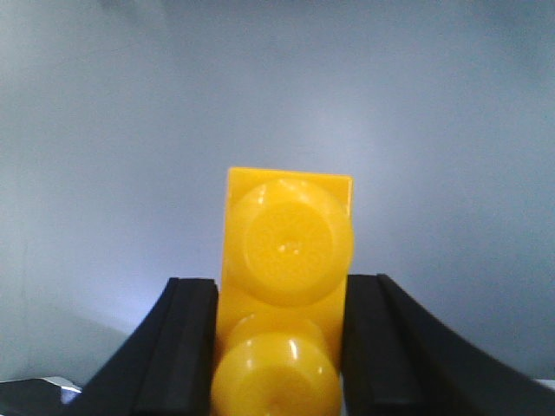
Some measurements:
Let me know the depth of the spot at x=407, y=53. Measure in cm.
Around 137.0 cm
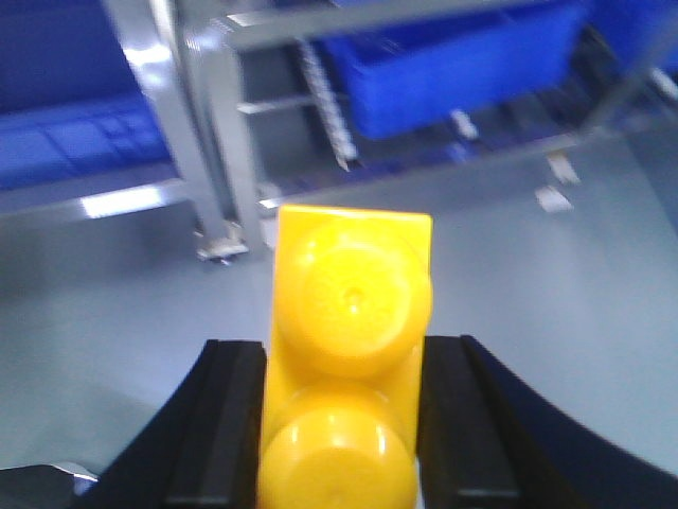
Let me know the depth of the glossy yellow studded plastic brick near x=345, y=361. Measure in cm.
Around 9.6 cm
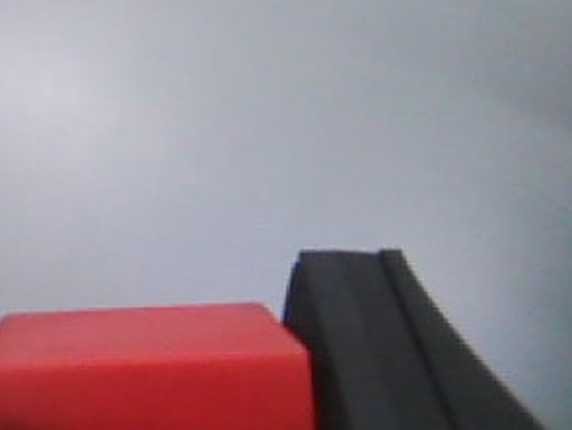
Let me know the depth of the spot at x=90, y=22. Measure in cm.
Around 127.6 cm
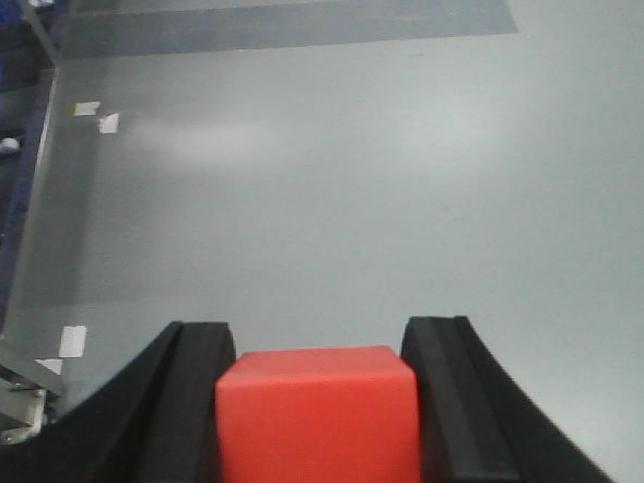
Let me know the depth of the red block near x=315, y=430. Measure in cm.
Around 10.6 cm
